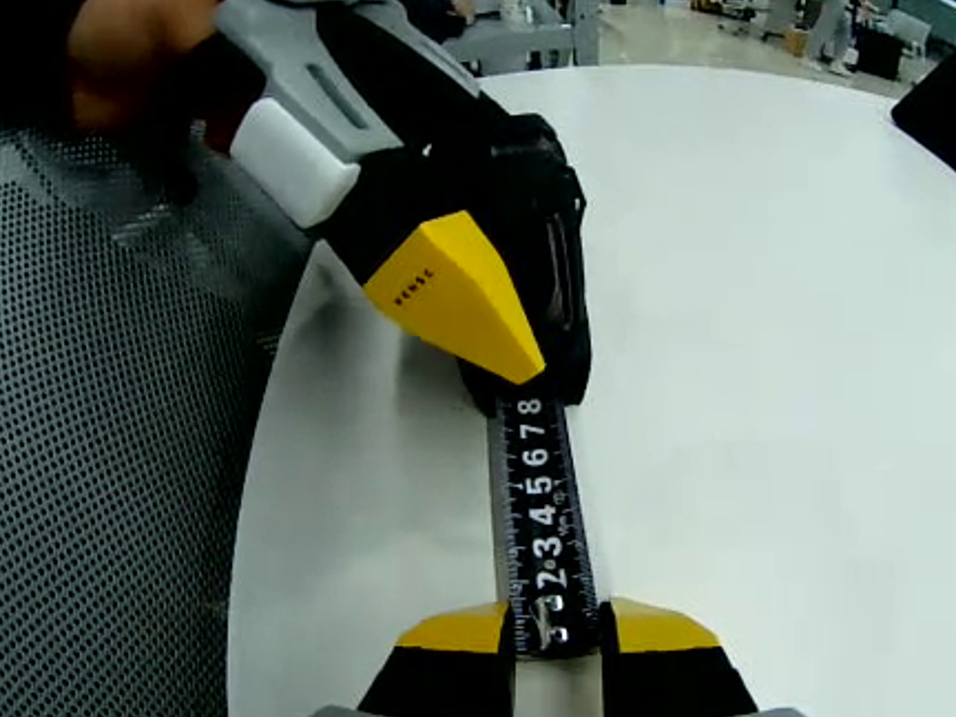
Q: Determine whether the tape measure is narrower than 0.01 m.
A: nope
